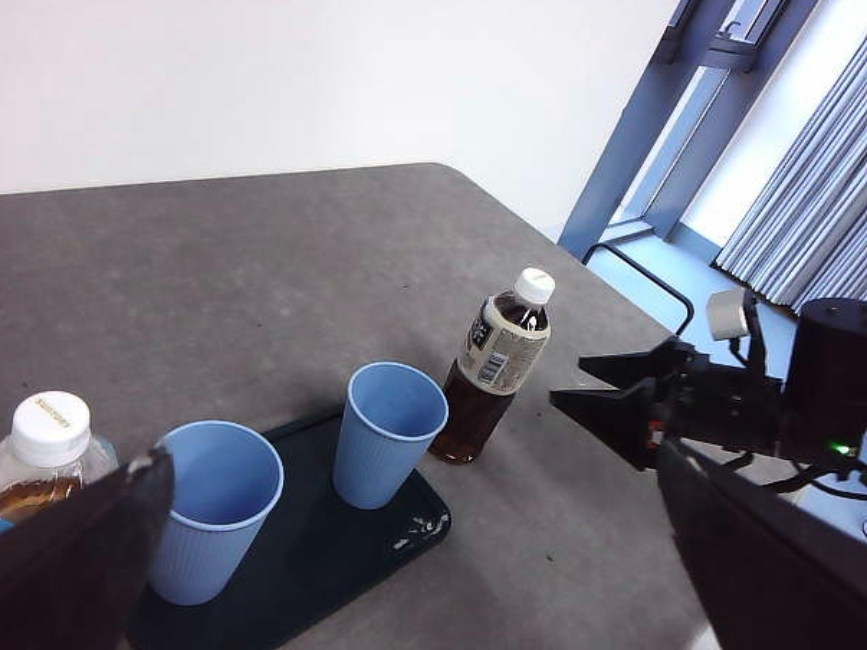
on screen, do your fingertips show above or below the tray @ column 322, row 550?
In the photo, the fingertips are above the tray @ column 322, row 550.
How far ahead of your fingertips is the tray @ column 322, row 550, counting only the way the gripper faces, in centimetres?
Around 31.3 centimetres forward.
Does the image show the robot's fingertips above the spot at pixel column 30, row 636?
Yes.
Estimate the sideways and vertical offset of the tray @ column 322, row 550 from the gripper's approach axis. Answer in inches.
The alignment correction needed for the tray @ column 322, row 550 in the gripper's frame is 3.0 inches to the left and 11.5 inches down.
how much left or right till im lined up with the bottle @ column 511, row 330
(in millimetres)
Close to 78 millimetres to the right.
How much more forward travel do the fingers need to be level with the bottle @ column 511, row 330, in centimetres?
40.4 centimetres or so.
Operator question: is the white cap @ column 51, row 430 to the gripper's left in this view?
yes
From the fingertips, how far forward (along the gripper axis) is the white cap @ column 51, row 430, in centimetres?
Estimated 14.3 centimetres.
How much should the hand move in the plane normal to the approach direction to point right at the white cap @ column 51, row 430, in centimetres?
It's 16.0 centimetres to the left and 8.0 centimetres down.
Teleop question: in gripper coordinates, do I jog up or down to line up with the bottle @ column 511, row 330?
In the tool frame, the vertical direction toward the bottle @ column 511, row 330 is down.
